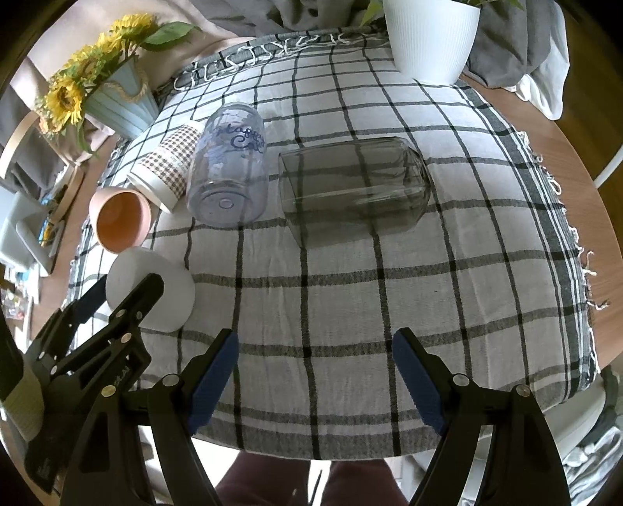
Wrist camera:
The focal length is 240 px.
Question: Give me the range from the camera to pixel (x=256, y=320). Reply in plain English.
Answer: Maybe 0.175 metres.

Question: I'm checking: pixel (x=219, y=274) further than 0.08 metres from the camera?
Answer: Yes

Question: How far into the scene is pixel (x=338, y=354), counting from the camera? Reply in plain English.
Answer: Maybe 0.157 metres.

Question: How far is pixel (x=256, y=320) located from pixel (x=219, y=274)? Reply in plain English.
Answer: 0.053 metres or so.

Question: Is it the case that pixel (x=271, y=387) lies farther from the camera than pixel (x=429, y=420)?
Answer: Yes

